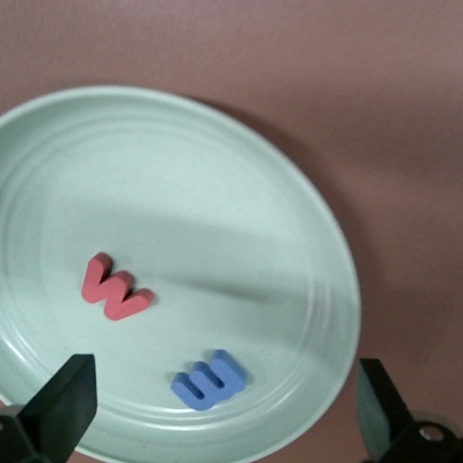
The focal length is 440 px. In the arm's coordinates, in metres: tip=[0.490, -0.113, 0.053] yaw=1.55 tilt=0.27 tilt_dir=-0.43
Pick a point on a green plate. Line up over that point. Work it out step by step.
Green plate: at (172, 185)
Going straight down, the gripper lands at: (245, 302)
Offset right in the image ≈ -0.032 m
Offset up in the image ≈ 0.059 m
Image right, in the arm's axes = (cos(yaw), sin(yaw)) = (cos(1.55), sin(1.55)) = (0.021, 1.000)
Image up, in the arm's axes = (-sin(yaw), cos(yaw)) = (-1.000, 0.021)
Move = offset right × image right + offset up × image up = -0.032 × (0.021, 1.000) + 0.059 × (-1.000, 0.021) = (-0.060, -0.031) m
Target = tip + move = (0.490, -0.113) + (-0.060, -0.031) = (0.430, -0.144) m
Distance to move = √((-0.060)² + (-0.031)²) = 0.068 m
Lined up before moving (within 0.02 m)? 0.068 ≥ 0.02, so no
